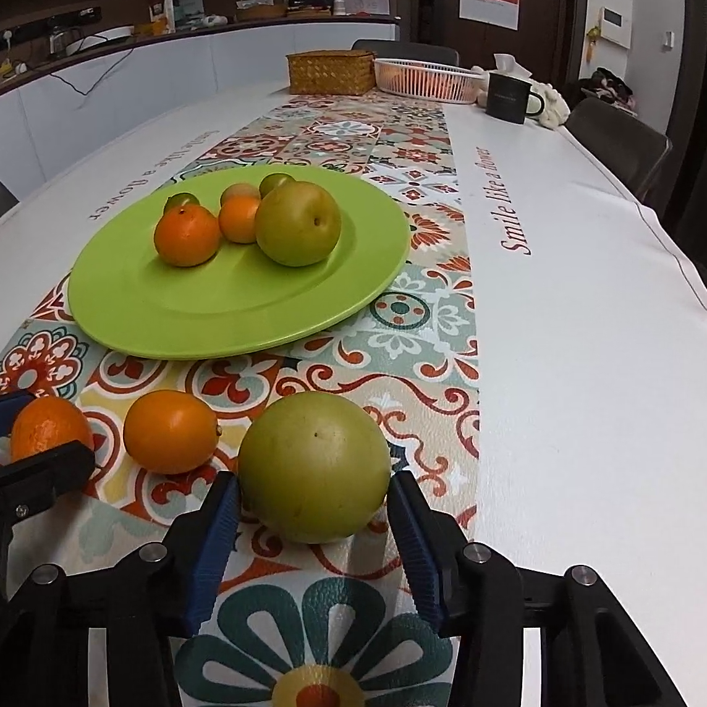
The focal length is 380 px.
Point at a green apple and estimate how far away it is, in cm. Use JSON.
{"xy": [313, 469], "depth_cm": 10.1}
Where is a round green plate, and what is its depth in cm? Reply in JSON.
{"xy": [241, 302], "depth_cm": 19.5}
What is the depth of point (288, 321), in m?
0.167
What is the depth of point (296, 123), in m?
0.458
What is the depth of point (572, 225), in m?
0.270
